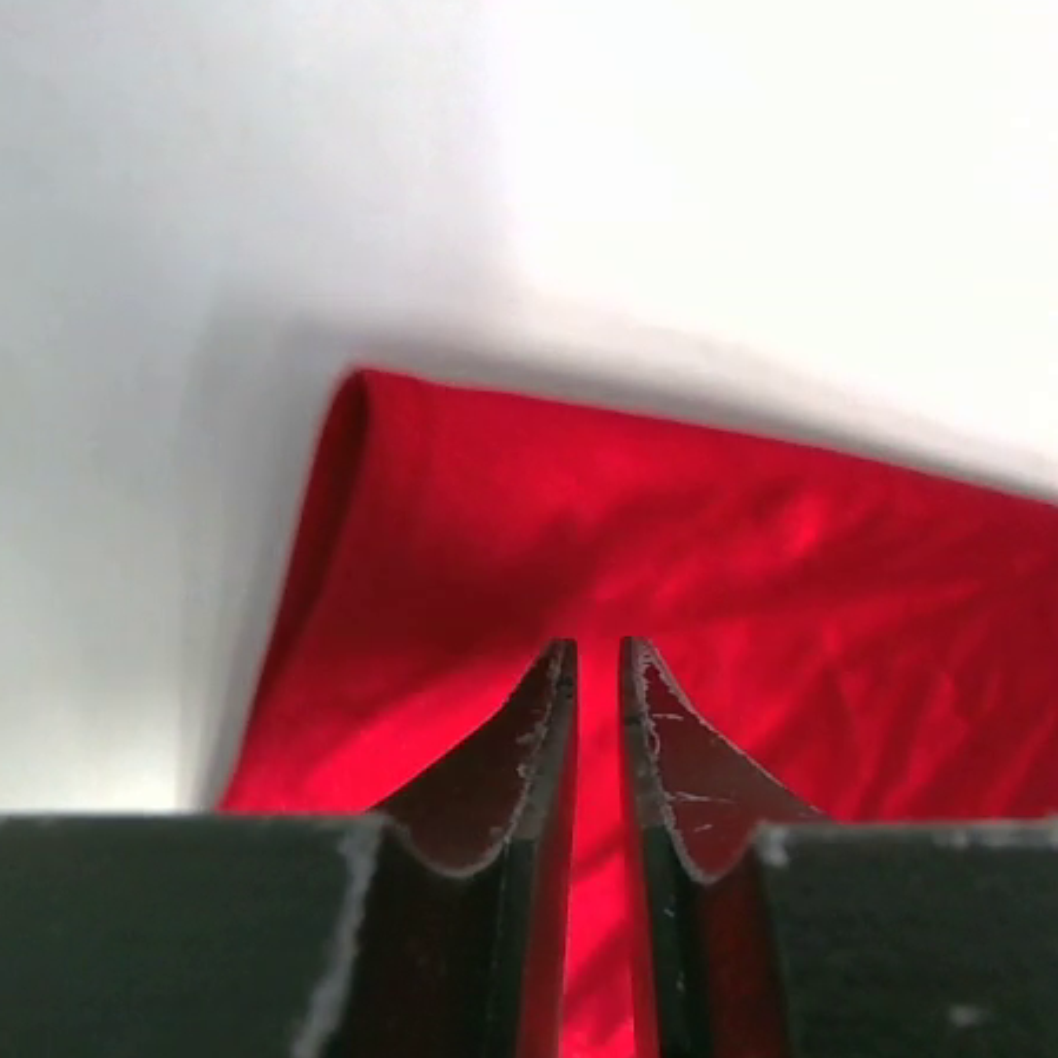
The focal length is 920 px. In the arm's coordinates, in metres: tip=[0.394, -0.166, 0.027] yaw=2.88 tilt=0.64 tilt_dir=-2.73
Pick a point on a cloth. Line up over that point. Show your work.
Cloth: pixel (922, 646)
Where the gripper would land: (558, 614)
Offset right in the picture ≈ 0.098 m
Offset up in the picture ≈ -0.043 m
Picture right, in the arm's axes = (cos(yaw), sin(yaw)) = (cos(2.88), sin(2.88)) = (-0.966, 0.259)
Picture up, in the arm's axes = (-sin(yaw), cos(yaw)) = (-0.259, -0.966)
Move = offset right × picture right + offset up × picture up = 0.098 × (-0.966, 0.259) + (-0.043) × (-0.259, -0.966) = (-0.084, 0.067) m
Goal = tip + move = (0.394, -0.166) + (-0.084, 0.067) = (0.310, -0.099) m
Length of the move = √((-0.084)² + 0.067²) = 0.107 m
Lined up before moving (within 0.02 m)? 0.107 ≥ 0.02, so no
